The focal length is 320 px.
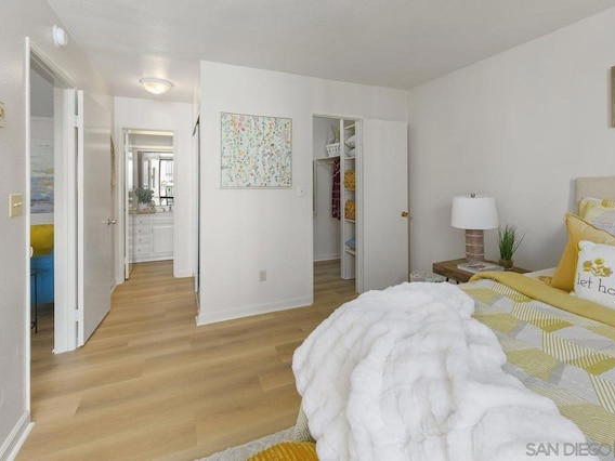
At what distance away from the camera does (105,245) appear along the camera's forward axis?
3.21 meters

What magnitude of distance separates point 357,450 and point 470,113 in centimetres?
324

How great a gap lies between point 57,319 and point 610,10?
14.8ft

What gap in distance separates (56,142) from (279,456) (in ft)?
8.94

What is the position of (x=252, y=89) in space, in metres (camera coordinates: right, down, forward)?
(-0.54, -1.40, 3.17)

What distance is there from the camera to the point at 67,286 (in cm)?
248

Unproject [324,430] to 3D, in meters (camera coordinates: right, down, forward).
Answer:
(0.05, 0.59, 0.94)

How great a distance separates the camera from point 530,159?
2619 mm

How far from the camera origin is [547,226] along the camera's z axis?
99.0 inches

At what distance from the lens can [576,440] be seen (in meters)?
0.58

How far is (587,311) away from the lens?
1.34 m

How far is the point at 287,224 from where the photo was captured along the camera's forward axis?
3.40 meters

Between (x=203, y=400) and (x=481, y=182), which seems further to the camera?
(x=481, y=182)

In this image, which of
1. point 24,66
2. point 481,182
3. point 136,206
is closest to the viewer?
point 24,66

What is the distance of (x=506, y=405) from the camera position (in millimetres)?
660

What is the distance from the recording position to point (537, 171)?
257cm

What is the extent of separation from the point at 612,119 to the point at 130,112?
5.09 metres

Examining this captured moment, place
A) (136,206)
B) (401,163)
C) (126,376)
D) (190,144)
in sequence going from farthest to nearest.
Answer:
(136,206) > (190,144) > (401,163) > (126,376)

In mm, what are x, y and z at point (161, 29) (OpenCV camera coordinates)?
(-1106, -1528, 2436)

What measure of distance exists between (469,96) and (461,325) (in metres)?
2.85

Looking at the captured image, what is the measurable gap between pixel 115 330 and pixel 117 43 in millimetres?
2488

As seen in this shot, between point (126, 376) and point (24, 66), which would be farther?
point (126, 376)

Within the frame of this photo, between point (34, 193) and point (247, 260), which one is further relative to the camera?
point (34, 193)
